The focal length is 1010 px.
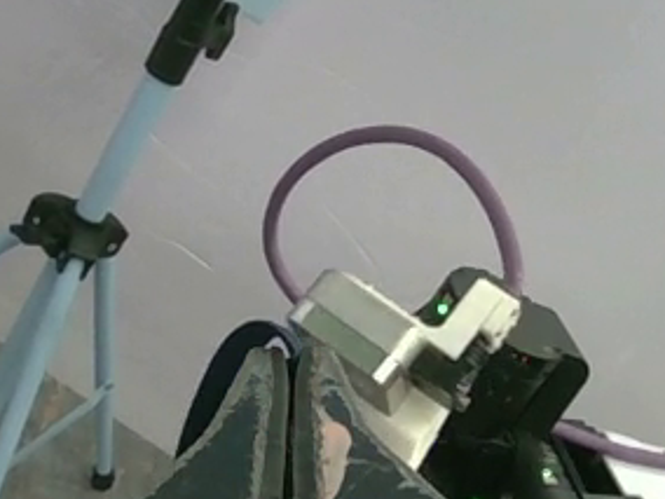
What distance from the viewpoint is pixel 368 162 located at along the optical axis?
861 millimetres

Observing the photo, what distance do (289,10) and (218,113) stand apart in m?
0.108

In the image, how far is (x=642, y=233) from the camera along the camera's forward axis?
823 millimetres

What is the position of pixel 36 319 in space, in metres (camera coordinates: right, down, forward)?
(-0.177, 0.042, 0.599)

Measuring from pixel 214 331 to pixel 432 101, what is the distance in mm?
296

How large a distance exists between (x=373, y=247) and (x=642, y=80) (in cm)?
25.7

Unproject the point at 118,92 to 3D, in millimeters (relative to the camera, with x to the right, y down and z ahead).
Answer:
(-188, -137, 879)

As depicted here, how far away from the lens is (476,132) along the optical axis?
82.3 centimetres

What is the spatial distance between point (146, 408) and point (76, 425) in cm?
8.4

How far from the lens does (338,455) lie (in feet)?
0.323

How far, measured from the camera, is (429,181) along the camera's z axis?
84.7 cm

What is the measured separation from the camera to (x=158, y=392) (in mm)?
970

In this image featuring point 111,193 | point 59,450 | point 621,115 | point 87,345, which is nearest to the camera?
point 111,193

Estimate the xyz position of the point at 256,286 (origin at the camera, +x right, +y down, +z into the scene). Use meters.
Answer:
(-0.070, 0.033, 0.912)

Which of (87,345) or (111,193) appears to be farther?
(87,345)

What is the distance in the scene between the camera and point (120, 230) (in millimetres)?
629

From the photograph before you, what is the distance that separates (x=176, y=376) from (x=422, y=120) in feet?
1.120

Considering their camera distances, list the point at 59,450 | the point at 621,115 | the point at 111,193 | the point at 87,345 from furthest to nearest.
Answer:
the point at 87,345 > the point at 59,450 > the point at 621,115 > the point at 111,193

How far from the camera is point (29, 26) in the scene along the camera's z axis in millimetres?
877

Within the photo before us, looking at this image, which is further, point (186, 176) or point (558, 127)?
point (186, 176)

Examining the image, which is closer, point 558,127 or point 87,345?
point 558,127

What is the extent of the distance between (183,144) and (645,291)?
408 mm

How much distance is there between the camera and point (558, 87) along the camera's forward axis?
0.797m
